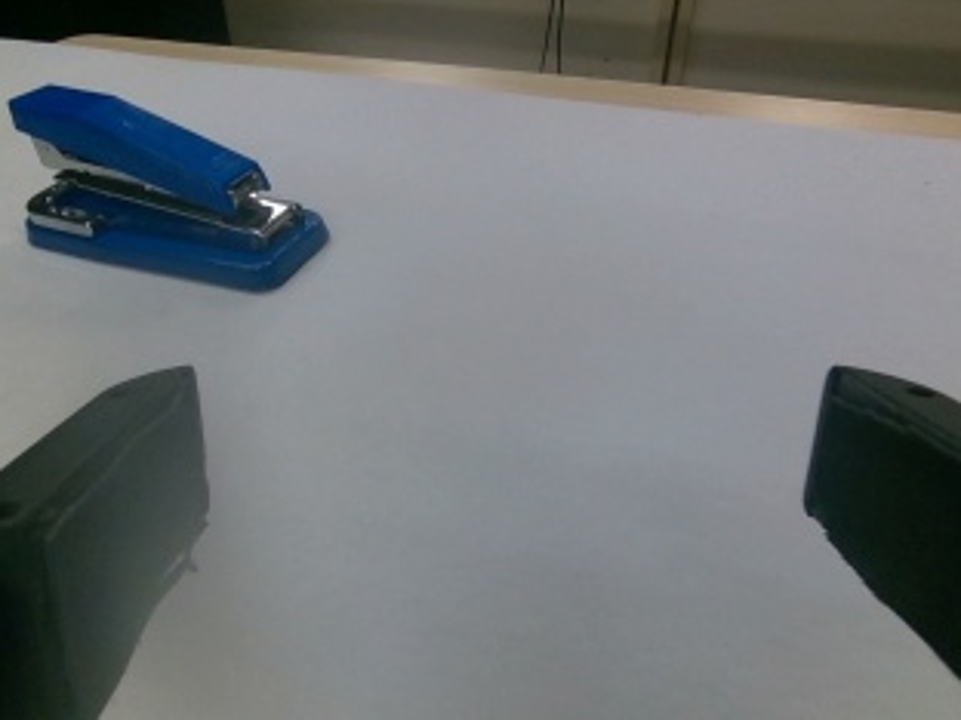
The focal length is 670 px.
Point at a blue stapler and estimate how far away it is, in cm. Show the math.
Pixel: (155, 204)
Opposite edges: (149, 270), (177, 128)
Size in the image = sqrt((177 - 149)**2 + (270 - 128)**2) = 145 px
Actual size ~ 5.7 cm
Depth = focal length * actual size / size in the image = 670 * 5.7 / 145 = 26.3 cm
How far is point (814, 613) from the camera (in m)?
0.15
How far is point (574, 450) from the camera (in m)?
0.19
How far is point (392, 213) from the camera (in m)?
0.30
